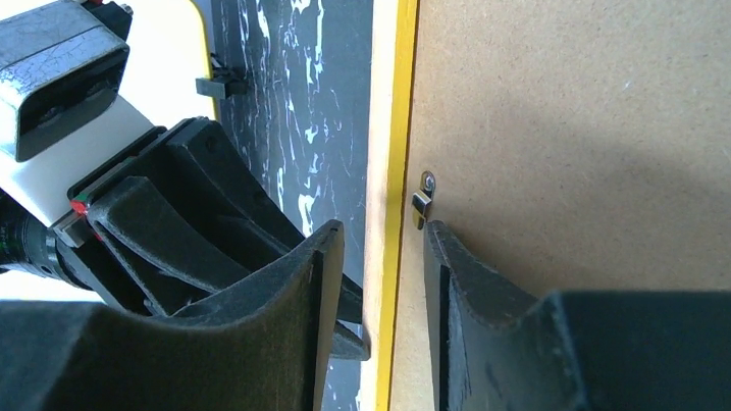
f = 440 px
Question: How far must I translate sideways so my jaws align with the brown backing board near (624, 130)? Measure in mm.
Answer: 53 mm right.

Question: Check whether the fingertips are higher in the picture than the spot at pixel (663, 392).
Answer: Yes.

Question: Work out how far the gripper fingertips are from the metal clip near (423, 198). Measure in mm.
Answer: About 19 mm.

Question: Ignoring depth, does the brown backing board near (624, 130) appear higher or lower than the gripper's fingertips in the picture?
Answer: Higher.

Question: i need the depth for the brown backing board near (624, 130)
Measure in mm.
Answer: About 92 mm.

